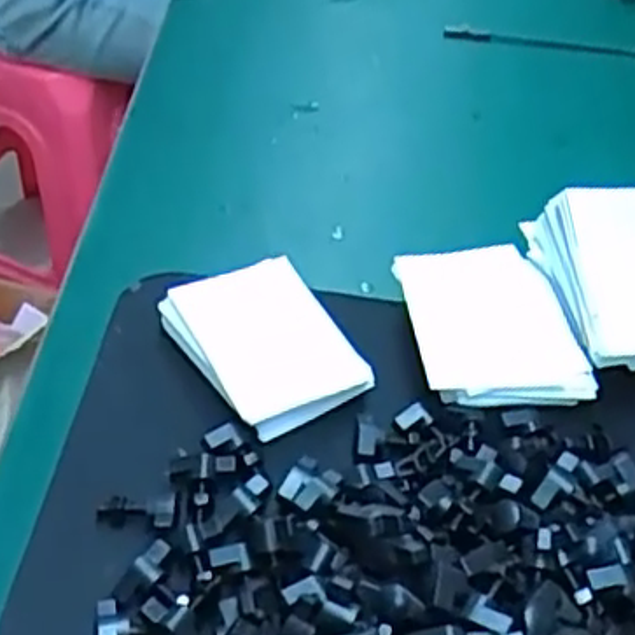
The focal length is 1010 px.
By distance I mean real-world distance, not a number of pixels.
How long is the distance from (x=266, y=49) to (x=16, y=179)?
95.3 cm

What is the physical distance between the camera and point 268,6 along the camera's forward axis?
650 mm

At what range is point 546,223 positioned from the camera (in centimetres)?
46.4

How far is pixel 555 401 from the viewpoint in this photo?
43.3cm

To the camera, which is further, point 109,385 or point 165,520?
point 109,385

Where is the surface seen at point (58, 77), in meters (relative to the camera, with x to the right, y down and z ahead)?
(-0.273, -0.252, 1.054)

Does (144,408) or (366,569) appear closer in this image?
(366,569)

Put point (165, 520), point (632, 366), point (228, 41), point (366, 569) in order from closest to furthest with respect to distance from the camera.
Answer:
point (366, 569), point (165, 520), point (632, 366), point (228, 41)

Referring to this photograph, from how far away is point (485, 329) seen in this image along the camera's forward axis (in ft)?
1.614

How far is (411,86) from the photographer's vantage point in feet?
2.026

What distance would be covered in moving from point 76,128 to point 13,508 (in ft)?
2.424

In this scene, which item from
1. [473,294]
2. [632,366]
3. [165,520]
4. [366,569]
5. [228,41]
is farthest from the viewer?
[228,41]

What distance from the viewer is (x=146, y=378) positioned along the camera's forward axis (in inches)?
18.37

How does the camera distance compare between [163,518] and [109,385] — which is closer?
[163,518]

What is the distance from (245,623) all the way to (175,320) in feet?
0.518

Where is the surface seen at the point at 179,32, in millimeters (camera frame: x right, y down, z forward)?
(-90, -185, 655)

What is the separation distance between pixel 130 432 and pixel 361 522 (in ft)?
0.500

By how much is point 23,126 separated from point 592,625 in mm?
909

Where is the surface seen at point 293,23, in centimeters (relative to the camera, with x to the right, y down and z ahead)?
(-1.6, -18.7, 64.7)

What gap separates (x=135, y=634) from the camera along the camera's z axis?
1.143 ft

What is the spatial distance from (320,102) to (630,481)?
11.96 inches

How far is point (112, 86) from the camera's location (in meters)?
1.059

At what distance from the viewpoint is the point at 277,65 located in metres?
0.608
